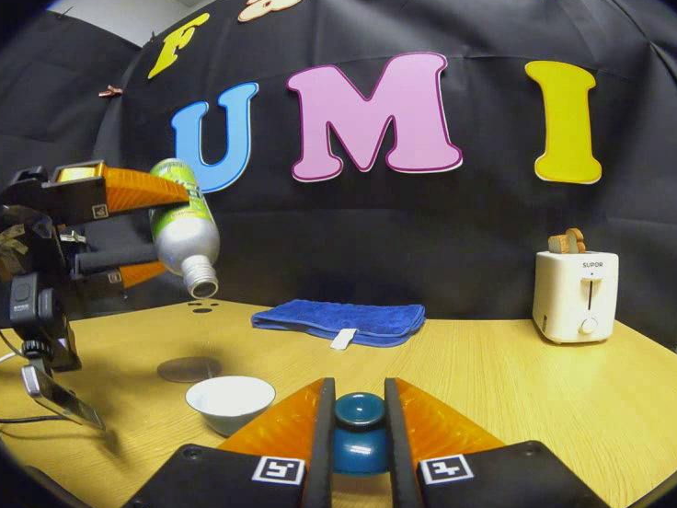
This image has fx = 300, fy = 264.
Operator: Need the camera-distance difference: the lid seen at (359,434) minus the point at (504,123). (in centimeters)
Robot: -35.6 centimeters
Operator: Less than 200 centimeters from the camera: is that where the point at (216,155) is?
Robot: yep
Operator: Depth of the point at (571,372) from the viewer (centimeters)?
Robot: 26.0 centimeters
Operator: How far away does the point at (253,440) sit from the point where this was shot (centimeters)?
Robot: 8.1 centimeters
